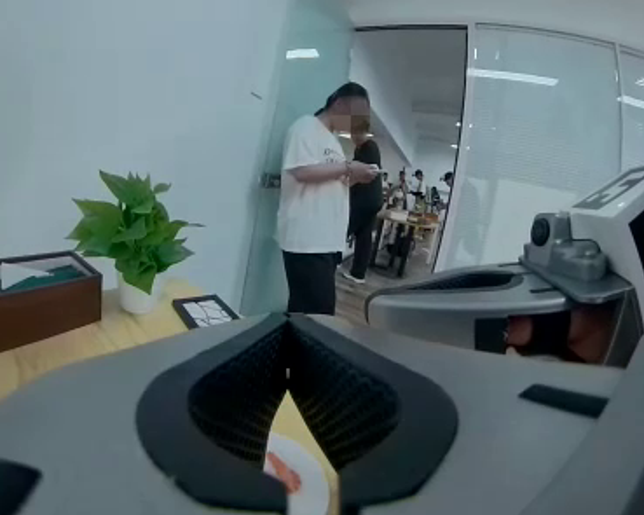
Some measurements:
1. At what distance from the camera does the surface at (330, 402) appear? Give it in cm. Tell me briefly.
The z-distance from the camera to the surface at (330, 402) is 9.2 centimetres.
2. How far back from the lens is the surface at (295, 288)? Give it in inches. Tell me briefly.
The surface at (295, 288) appears at a camera distance of 51.9 inches.
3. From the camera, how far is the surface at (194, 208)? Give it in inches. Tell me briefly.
The surface at (194, 208) appears at a camera distance of 37.7 inches.
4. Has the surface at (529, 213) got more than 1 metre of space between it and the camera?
yes
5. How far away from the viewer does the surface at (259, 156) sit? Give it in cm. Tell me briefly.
The surface at (259, 156) has a depth from the camera of 118.3 centimetres.
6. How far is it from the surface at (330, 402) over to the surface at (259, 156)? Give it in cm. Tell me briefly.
The surface at (330, 402) and the surface at (259, 156) sit about 125.4 centimetres from each other.
